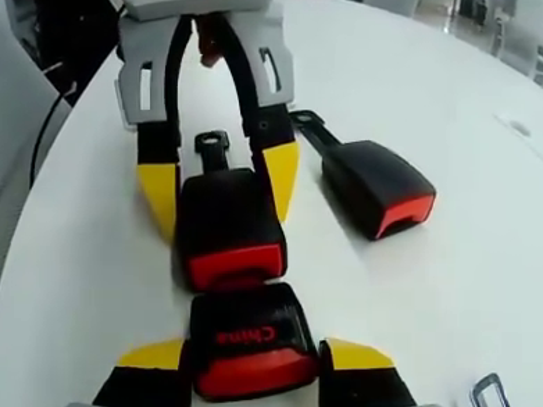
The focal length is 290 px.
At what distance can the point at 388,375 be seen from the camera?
7.5 cm

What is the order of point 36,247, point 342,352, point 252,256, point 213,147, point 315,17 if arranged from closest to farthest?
point 342,352, point 252,256, point 36,247, point 213,147, point 315,17

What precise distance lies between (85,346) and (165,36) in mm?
167

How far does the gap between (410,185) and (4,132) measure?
0.380 m

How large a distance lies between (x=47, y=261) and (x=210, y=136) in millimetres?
162

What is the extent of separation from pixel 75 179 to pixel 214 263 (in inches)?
6.78

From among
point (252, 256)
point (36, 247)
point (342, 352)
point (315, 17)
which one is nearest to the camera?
point (342, 352)

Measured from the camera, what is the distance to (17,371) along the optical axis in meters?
0.094

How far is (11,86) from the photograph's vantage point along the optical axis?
0.710ft

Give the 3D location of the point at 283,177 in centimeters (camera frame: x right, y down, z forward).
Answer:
(0.7, -1.5, 16.7)

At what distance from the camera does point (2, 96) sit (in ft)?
0.667

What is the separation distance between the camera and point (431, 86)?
1.239ft

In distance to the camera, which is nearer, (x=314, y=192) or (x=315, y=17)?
(x=314, y=192)

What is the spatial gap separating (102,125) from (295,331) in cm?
29.4

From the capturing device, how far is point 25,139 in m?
0.246

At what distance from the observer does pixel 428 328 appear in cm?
12.9

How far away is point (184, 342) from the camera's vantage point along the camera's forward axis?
0.318 feet

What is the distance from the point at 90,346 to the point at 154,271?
5.6cm

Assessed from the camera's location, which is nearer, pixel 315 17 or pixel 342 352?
pixel 342 352

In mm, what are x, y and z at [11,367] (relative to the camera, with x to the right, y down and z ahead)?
(-142, 91, 95)

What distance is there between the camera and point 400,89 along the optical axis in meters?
0.353

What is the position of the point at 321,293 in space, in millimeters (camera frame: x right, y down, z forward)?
(26, 46, 146)

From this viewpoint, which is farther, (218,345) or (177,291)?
(177,291)
